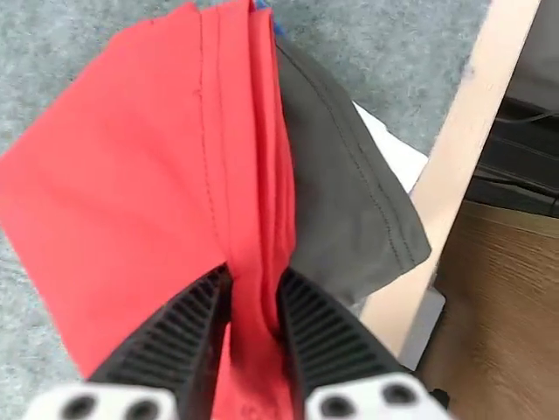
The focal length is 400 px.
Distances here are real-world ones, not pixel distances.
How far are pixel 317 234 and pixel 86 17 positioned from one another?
7.83 inches

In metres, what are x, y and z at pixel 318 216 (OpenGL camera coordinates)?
(0.026, -0.007, -0.238)

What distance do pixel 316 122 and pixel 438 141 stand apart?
0.255 feet

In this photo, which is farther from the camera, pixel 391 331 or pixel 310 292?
pixel 391 331

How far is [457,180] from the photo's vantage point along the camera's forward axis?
9.77 inches

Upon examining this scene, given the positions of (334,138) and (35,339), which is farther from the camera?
(35,339)

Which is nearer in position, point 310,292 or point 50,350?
point 310,292

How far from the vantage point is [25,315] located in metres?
0.288

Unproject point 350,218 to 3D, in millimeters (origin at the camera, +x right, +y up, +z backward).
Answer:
(46, -8, -237)

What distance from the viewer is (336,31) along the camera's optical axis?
0.779 feet

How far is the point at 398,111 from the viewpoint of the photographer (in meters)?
0.243

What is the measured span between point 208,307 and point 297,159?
0.141 metres

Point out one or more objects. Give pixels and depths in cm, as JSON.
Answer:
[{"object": "dark grey folded shirt", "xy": [349, 201], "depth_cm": 23.5}]

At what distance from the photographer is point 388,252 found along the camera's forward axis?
0.240 m

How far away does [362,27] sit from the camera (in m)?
0.236

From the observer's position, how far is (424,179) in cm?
24.9

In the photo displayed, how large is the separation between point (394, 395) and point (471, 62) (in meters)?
0.221

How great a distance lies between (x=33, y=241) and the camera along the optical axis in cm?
22.0
